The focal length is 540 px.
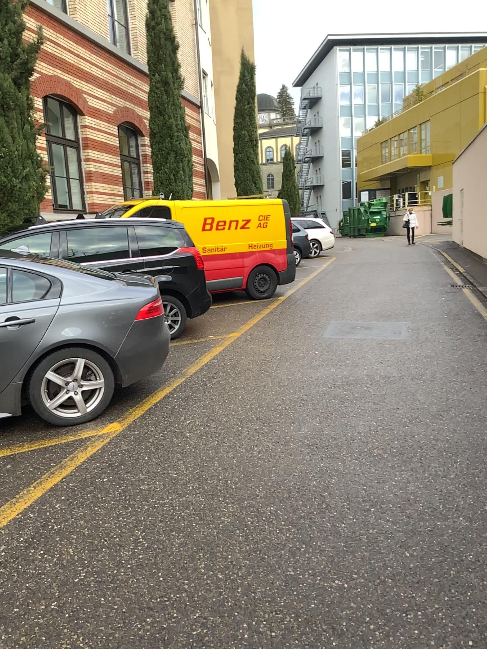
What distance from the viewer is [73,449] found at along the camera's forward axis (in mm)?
3736

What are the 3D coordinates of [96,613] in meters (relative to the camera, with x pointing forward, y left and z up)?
(2.18, 0.59, -1.20)

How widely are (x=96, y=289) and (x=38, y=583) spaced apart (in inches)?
109

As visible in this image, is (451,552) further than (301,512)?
No

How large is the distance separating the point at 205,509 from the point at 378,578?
0.98m

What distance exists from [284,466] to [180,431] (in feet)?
3.10

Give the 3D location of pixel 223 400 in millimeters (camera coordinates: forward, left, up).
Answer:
(4570, 163, -706)

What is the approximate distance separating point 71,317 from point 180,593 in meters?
2.43

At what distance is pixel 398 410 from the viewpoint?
418cm

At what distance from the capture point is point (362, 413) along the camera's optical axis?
4.20m

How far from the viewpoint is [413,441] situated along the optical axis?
143 inches

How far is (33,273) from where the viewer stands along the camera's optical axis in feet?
15.3

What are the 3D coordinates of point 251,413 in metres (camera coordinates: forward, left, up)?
(4.29, -0.07, -0.76)

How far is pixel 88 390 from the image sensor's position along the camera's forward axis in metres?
4.23

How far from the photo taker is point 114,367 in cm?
439

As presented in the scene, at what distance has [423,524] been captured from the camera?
2670 mm

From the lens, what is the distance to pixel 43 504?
302cm

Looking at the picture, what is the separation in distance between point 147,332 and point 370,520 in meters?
2.44

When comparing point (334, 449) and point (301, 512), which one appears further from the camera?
point (334, 449)

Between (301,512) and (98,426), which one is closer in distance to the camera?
(301,512)

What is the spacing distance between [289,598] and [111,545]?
0.92 metres

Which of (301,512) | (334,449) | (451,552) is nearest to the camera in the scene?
(451,552)

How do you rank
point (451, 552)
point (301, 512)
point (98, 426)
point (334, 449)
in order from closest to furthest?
point (451, 552) < point (301, 512) < point (334, 449) < point (98, 426)
